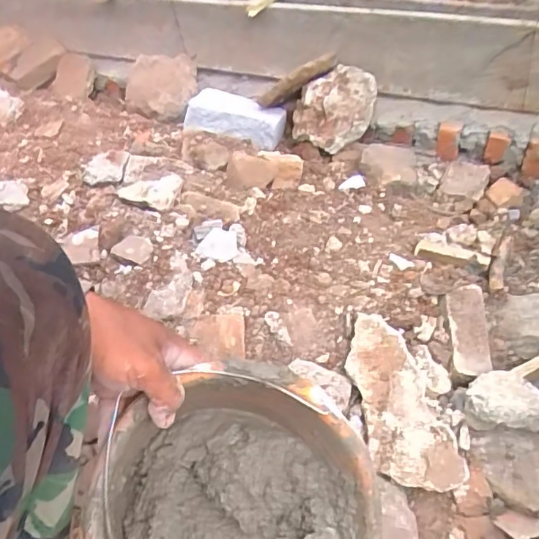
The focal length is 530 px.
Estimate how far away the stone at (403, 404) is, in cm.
66.0
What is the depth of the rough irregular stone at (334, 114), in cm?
109.6
